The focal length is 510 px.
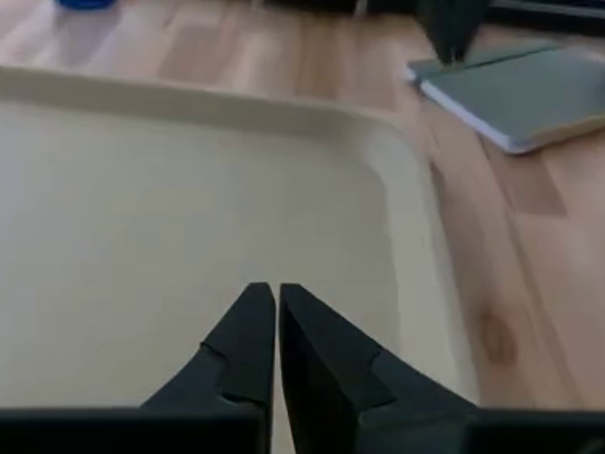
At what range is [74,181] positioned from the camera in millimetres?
301

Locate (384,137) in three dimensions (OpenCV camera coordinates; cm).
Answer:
(5.5, -6.2, 36.1)

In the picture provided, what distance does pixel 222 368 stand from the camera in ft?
0.222

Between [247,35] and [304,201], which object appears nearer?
[304,201]

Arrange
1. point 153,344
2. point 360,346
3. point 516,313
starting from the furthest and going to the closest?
point 516,313
point 153,344
point 360,346

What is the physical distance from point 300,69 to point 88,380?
31.4cm

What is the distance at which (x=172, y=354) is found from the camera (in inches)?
8.97

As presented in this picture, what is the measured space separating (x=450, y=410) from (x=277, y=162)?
0.288 meters

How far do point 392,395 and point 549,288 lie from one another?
0.259m

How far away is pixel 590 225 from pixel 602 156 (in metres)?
0.087

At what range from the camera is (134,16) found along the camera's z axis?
1.573 feet

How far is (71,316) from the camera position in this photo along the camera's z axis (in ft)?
0.766

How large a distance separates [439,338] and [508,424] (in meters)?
0.227

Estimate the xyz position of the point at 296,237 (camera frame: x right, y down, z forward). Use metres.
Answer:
(-0.004, 0.006, 0.292)

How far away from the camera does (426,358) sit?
24.7 cm

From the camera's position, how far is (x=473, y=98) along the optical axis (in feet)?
1.374

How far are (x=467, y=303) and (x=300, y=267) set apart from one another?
88 mm

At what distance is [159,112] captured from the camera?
356 mm

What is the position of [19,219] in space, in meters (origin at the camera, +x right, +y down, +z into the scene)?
(-0.161, -0.004, 0.272)

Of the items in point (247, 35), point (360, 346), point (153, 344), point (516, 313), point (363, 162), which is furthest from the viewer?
point (247, 35)

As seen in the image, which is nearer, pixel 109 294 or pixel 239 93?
pixel 109 294

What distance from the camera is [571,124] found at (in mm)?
407

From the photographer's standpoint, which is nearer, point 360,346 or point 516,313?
point 360,346
